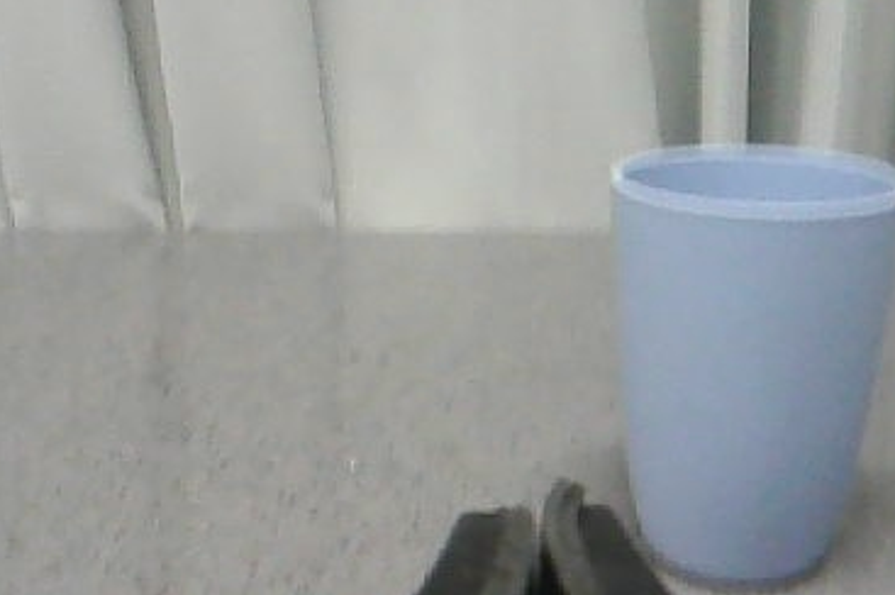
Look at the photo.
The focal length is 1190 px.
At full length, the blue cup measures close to 13 cm.
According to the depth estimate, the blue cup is 30 cm from the camera.
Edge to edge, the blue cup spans 7 cm.
